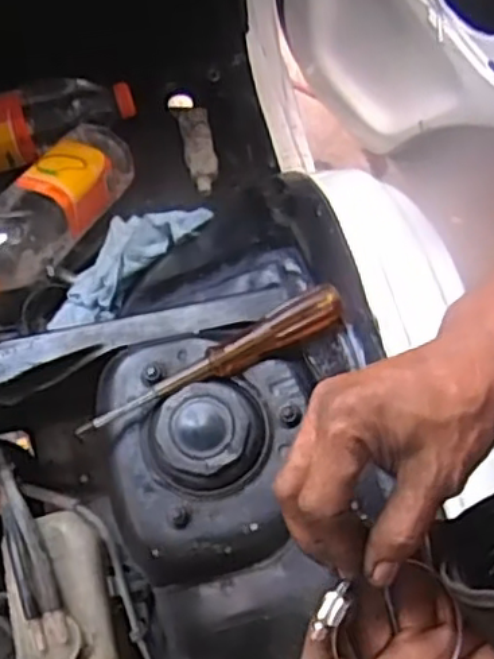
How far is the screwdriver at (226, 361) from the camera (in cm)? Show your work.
Edges: (76, 430), (342, 307)
Actual size across the line of sight ≈ 21.0 cm
Size in the image = √((342 - 76)² + (430 - 307)²) = 293 px
Focal length ≈ 800 px
Depth = focal length · actual size / size in the image = 800 · 21.0 / 293 = 57.3 cm
